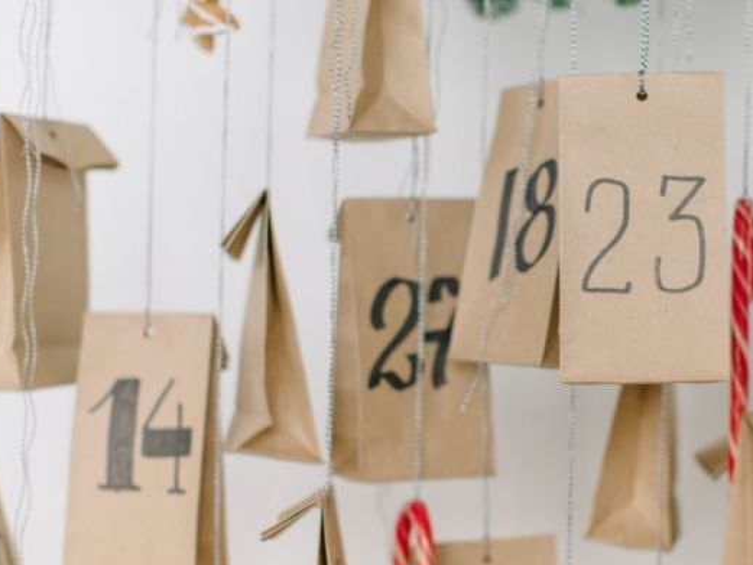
What's the distance to the red and white candy cane at pixel (742,318) from the camera position? Reply in plain English.
=> About 1.29 m from the camera.
Judging from the image, how far is the brown paper bag at pixel (642,230) from the red and white candy cane at pixel (742,318)? Reply in plain English.
=> Somewhere around 0.29 m.
Is the camera closer to the brown paper bag at pixel (642,230) than to the point at (191,492)? Return a boolean.
=> true
The point at (138,428) is how far from the point at (191,492)? Reply in plain English.
=> Estimated: 0.05 m.
